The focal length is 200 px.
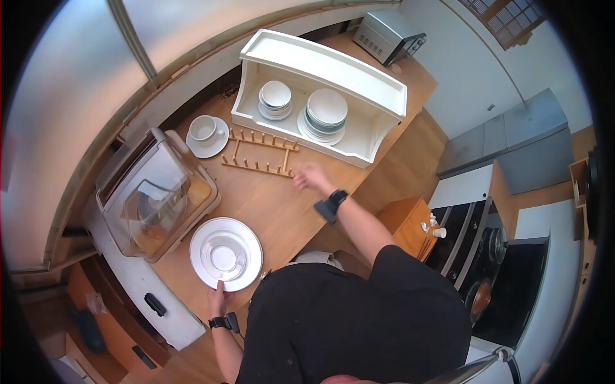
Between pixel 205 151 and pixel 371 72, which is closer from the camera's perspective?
pixel 371 72

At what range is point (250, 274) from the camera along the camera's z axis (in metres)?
0.607

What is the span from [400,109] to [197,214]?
2.354ft

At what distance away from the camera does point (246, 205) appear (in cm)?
66.9

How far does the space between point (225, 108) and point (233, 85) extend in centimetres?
12.1

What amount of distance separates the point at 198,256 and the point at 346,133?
0.728 m

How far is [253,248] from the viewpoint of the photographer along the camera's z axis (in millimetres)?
623

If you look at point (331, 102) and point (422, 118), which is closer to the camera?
point (331, 102)

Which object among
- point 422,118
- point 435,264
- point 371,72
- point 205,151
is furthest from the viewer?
point 422,118

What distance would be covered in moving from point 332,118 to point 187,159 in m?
0.499

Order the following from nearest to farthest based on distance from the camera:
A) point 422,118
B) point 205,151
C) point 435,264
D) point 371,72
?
point 371,72 < point 205,151 < point 435,264 < point 422,118

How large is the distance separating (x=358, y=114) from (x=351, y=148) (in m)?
0.167

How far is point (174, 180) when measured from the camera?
0.383 m

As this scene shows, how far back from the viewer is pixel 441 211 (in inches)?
53.50

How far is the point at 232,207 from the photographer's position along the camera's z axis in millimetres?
663

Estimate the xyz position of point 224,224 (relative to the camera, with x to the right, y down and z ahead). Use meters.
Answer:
(-0.256, 0.102, 0.624)

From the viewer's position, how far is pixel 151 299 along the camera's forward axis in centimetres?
53.5

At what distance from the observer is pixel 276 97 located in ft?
2.051

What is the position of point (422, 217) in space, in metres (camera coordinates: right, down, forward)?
(0.837, 0.157, 1.171)

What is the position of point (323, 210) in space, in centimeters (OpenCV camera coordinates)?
(5.8, 4.1, 51.7)

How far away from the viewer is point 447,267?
918 mm

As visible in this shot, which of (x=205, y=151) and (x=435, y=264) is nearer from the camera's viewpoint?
(x=205, y=151)

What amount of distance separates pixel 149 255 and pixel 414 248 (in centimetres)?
142.2
